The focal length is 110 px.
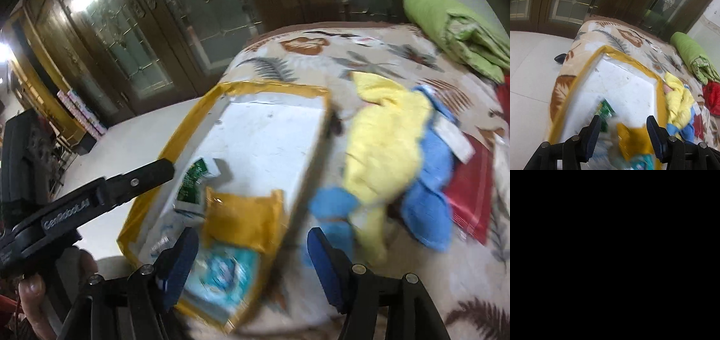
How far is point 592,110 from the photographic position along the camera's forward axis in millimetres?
197

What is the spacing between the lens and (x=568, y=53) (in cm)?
30.1

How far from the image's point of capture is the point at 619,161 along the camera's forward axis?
0.137 meters

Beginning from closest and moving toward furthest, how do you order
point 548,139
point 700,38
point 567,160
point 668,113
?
point 567,160, point 548,139, point 668,113, point 700,38

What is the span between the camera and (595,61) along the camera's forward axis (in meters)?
0.238

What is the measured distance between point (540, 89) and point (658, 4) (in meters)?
1.238

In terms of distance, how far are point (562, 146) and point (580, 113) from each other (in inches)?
4.52

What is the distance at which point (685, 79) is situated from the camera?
503 millimetres

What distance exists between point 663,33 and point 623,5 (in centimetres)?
55.7

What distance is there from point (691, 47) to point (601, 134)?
2.326 ft

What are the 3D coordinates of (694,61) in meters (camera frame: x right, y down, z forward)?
(0.442, -0.142, 0.485)

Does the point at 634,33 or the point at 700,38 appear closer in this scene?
the point at 634,33

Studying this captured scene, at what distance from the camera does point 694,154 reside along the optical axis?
0.053 m

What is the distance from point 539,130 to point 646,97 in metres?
0.562

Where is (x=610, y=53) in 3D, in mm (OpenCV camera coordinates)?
(-11, -81, 270)

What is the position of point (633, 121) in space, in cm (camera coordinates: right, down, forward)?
(3.8, 7.8, 21.5)

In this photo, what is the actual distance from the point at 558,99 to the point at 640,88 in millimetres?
203

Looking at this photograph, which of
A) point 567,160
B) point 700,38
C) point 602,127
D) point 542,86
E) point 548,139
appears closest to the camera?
point 567,160

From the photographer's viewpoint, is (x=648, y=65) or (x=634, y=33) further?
(x=634, y=33)

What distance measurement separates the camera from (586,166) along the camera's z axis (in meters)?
0.110

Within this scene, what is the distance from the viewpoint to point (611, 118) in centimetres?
20.2

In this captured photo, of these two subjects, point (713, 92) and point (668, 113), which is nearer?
point (668, 113)

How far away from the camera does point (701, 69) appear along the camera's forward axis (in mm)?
509
